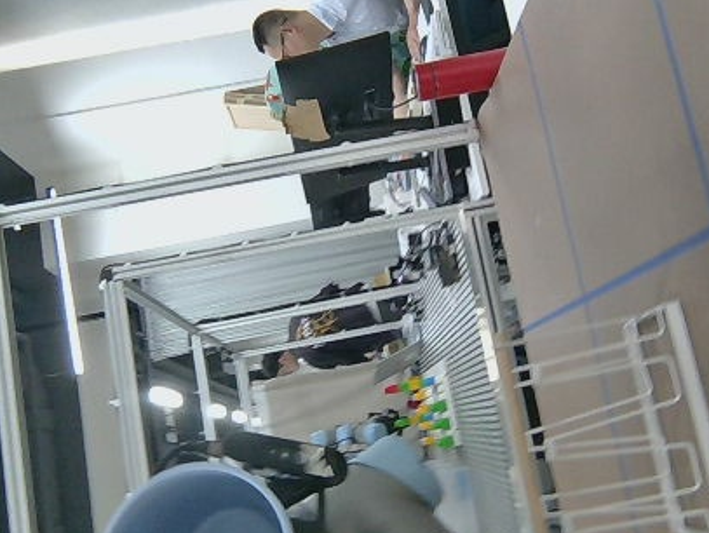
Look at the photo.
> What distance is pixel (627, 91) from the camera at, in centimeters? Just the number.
80.7
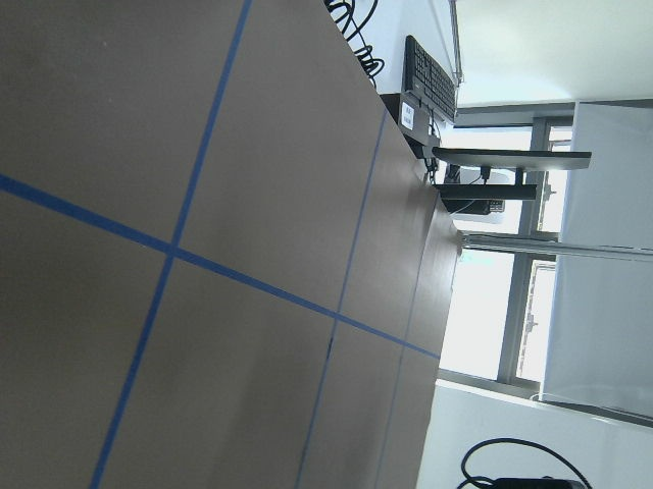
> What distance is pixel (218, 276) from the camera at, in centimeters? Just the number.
51.6
